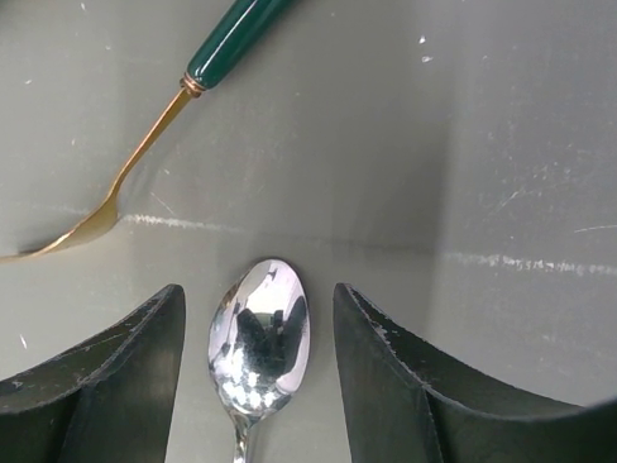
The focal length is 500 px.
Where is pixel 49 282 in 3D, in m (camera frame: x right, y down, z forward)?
(-0.102, 0.020, 0.189)

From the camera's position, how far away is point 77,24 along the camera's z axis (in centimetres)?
15.8

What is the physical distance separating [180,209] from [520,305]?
0.112 meters

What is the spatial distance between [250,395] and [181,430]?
0.047 m

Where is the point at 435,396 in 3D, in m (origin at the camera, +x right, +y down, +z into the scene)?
(0.018, 0.023, 0.071)

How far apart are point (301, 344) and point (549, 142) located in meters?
0.095

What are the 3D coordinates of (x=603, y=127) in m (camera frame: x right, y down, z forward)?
(0.077, -0.027, 0.135)

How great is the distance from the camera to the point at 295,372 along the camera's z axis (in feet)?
0.543

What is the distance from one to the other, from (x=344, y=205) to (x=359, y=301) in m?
0.038

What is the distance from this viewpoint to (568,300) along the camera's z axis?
14.8cm

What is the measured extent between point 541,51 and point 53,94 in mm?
154

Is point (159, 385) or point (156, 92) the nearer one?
point (159, 385)

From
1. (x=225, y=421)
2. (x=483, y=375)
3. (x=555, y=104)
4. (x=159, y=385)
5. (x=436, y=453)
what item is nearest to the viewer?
(x=436, y=453)

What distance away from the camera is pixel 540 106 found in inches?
5.38

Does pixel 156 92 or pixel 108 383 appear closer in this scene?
pixel 108 383

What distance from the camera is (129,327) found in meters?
0.103

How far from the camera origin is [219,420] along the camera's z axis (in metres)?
0.187

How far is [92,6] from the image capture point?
0.156m

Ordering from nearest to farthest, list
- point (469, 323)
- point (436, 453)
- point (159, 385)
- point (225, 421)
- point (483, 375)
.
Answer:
point (436, 453)
point (483, 375)
point (159, 385)
point (469, 323)
point (225, 421)

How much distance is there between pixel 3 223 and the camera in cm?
18.6

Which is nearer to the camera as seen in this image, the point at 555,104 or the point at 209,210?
the point at 555,104

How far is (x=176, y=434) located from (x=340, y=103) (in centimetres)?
14.2

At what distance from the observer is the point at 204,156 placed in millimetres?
161
